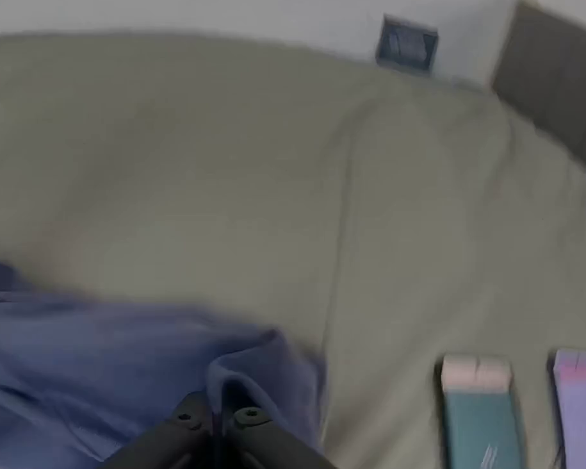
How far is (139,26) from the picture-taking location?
97.6cm

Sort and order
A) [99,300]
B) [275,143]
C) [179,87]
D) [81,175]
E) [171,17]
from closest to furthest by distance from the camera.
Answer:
[99,300]
[81,175]
[275,143]
[179,87]
[171,17]

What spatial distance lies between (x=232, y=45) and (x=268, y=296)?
75.4 cm

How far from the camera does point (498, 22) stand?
917mm

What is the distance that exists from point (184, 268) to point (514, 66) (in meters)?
1.001

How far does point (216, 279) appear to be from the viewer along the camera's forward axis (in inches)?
11.43

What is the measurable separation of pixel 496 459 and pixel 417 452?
7.0cm

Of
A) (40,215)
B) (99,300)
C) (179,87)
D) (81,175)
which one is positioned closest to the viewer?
(99,300)

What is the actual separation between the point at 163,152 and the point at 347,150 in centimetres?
23.9

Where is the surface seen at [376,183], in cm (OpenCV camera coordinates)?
(10.3, -6.1, 43.6)

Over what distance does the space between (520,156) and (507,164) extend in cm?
6.7

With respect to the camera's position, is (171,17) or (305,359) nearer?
(305,359)

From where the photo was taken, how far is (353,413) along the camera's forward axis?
9.24 inches

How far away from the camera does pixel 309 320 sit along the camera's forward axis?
282 millimetres

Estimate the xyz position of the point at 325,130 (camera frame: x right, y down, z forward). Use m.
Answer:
(0.050, -0.149, 0.513)

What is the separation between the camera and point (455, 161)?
1.702 ft

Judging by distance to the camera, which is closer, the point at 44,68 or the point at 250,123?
the point at 250,123

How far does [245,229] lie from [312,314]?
105 millimetres

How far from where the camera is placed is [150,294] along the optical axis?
266 millimetres

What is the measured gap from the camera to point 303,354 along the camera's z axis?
0.258 metres

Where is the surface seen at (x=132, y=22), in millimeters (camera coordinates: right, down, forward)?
(-483, -694, 965)

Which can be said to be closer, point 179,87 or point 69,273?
point 69,273

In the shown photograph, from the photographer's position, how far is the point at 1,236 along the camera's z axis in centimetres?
26.6
